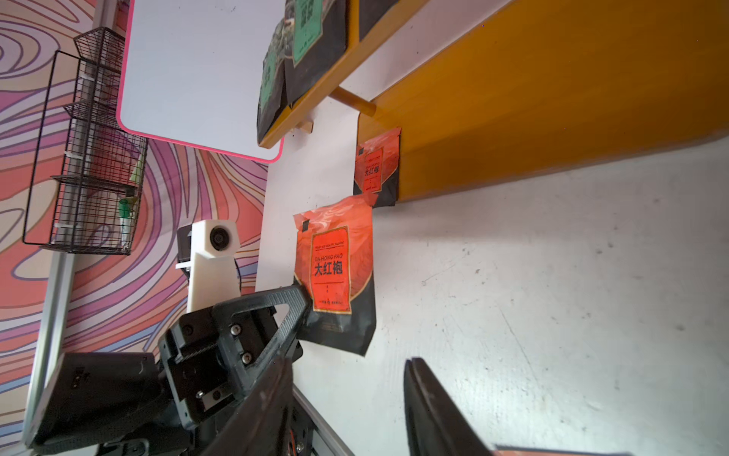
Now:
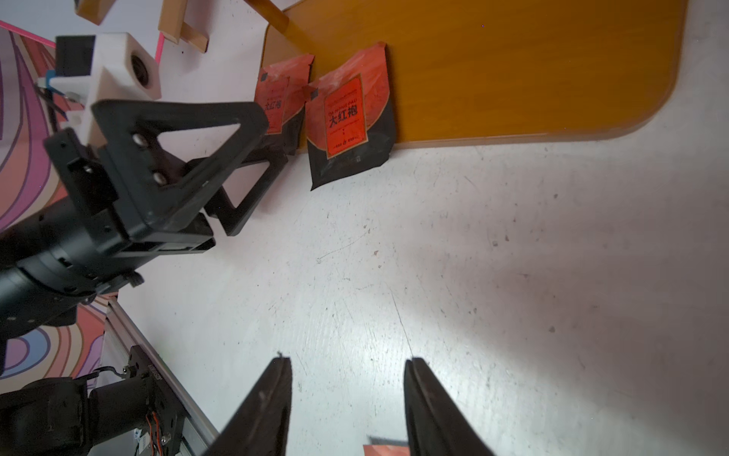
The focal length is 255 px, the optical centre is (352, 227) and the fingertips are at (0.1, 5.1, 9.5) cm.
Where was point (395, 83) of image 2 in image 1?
[475, 135]
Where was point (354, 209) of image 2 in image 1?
[451, 236]
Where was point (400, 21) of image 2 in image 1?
[473, 89]
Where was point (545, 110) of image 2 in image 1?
[628, 131]
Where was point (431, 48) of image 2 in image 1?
[504, 104]
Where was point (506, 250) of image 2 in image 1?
[612, 256]
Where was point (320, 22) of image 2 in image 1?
[402, 103]
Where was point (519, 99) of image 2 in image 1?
[599, 127]
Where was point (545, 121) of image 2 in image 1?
[629, 140]
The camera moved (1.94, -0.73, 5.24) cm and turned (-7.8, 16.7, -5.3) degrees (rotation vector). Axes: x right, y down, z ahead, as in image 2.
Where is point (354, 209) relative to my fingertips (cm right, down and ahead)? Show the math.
Match in image 1: (451, 236)
Lens distortion: small
Corrected for the turn = (451, 236) rotated by (7.8, -16.7, 5.3) degrees = (373, 207)
Parallax in x = 373 - 354 = 19 px
Pixels from centre = 373 - 352 = 21 px
Depth = (focal length * move right - pixels from centre * move ahead) / parallax = (255 * 1.94 - 21 * 5.24) / 19 = (494.7 - 110.04) / 19 = 384.66 / 19 = 20.2 cm
Right of the camera = (x - centre x) * depth / focal length = (354 - 352) * 20.2 / 255 = 0.2 cm
Down from the camera = (y - centre y) * depth / focal length = (209 - 227) * 20.2 / 255 = -1.4 cm
From the fingertips = (right, down, depth) - fingertips = (0.2, -1.4, 20.2) - (0.1, 5.1, 9.5) = (0.1, -6.5, 10.7) cm
Between the fingers? no
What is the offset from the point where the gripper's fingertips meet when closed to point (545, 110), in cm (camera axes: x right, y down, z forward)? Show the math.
Match in image 1: (628, 131)
Lens distortion: small, but non-square pixels can throw off triangulation
Depth by eye ~ 12.6 cm
Right of the camera ~ 9.6 cm
Down from the camera ~ -5.4 cm
From the fingertips = (right, down, depth) - fingertips = (9.6, -5.4, 12.6) - (0.1, 5.1, 9.5) = (9.5, -10.5, 3.1) cm
Between the fingers? no
